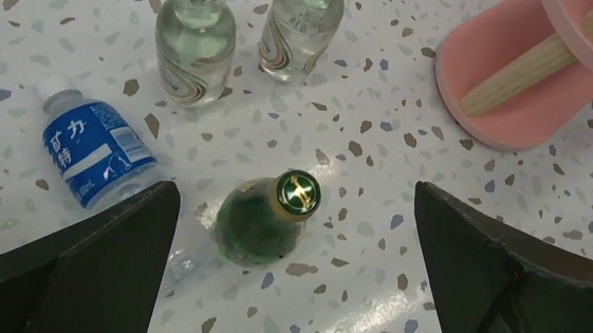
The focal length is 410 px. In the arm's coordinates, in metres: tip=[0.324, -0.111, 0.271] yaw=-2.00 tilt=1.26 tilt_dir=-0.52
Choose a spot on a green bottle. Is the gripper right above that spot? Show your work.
Green bottle: pixel (260, 223)
Going straight down, the gripper lands at: (243, 240)
Offset right in the image ≈ 0.007 m
Offset up in the image ≈ 0.008 m
Image right, in the arm's axes = (cos(yaw), sin(yaw)) = (cos(-2.00), sin(-2.00)) = (-0.416, -0.909)
Image up, in the arm's axes = (-sin(yaw), cos(yaw)) = (0.909, -0.416)
Move = offset right × image right + offset up × image up = 0.007 × (-0.416, -0.909) + 0.008 × (0.909, -0.416) = (0.004, -0.010) m
Target = tip + move = (0.324, -0.111) + (0.004, -0.010) = (0.328, -0.121) m
Length of the move = √(0.004² + (-0.010)²) = 0.011 m
Lined up (within 0.02 m)? 0.011 < 0.02, so yes
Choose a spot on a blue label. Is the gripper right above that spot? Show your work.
Blue label: pixel (93, 148)
Going straight down, the gripper lands at: (243, 240)
Offset right in the image ≈ -0.116 m
Offset up in the image ≈ 0.070 m
Image right, in the arm's axes = (cos(yaw), sin(yaw)) = (cos(-2.00), sin(-2.00)) = (-0.416, -0.909)
Image up, in the arm's axes = (-sin(yaw), cos(yaw)) = (0.909, -0.416)
Move = offset right × image right + offset up × image up = -0.116 × (-0.416, -0.909) + 0.070 × (0.909, -0.416) = (0.112, 0.076) m
Target = tip + move = (0.324, -0.111) + (0.112, 0.076) = (0.436, -0.035) m
Length of the move = √(0.112² + 0.076²) = 0.135 m
Lined up (within 0.02 m)? 0.135 ≥ 0.02, so no
